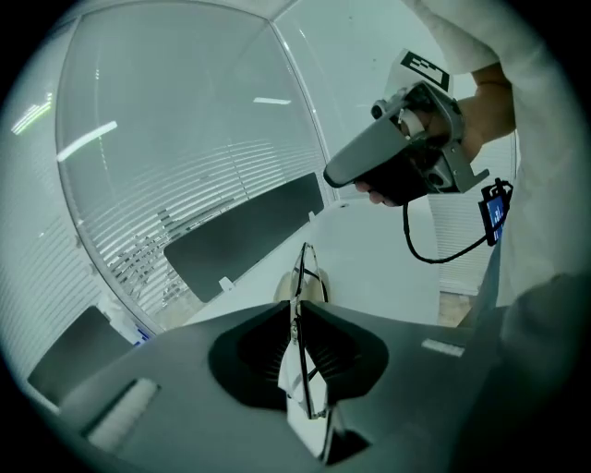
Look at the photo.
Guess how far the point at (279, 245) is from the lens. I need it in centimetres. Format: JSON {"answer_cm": 62}
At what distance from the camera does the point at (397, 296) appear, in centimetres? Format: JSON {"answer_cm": 27}
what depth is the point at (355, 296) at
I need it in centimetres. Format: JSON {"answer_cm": 31}
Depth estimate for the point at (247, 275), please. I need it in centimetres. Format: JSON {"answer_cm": 51}
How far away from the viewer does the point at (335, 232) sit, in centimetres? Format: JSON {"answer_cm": 59}
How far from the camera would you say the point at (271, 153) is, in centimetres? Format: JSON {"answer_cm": 59}
